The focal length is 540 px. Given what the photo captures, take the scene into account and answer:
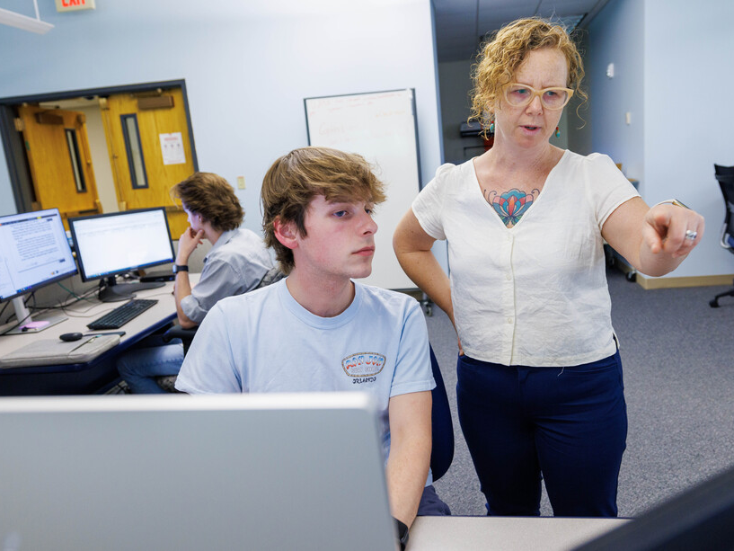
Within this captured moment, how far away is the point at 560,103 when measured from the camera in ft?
3.46

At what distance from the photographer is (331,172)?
1060 millimetres

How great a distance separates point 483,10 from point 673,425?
14.2 ft

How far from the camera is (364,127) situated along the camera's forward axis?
4318 mm

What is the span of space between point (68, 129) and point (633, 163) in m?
5.65

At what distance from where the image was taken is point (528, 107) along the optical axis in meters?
1.04

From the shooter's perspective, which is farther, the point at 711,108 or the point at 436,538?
the point at 711,108

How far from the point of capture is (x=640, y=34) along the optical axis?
4.05 meters

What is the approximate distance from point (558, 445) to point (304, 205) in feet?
2.39

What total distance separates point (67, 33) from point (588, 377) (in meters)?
5.15

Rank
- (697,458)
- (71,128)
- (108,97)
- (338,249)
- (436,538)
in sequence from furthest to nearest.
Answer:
(71,128) → (108,97) → (697,458) → (338,249) → (436,538)

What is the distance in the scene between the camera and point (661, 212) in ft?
2.56

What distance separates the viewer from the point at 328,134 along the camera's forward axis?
439 cm

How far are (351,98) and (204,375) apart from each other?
3664 millimetres

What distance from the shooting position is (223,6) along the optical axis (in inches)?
175

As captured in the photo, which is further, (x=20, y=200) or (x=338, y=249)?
(x=20, y=200)

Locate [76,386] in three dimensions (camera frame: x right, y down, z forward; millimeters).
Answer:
(-1348, 516, 2643)

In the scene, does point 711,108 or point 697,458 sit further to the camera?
point 711,108

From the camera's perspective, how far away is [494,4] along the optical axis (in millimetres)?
4903

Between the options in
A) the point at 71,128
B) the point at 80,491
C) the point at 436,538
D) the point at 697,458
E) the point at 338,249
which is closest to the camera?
the point at 80,491

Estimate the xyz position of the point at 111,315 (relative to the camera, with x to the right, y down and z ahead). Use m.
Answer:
(-1.02, 0.16, 2.26)

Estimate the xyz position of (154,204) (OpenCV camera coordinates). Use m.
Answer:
(-1.89, -0.64, 5.00)

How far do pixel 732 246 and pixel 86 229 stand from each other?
3.96m
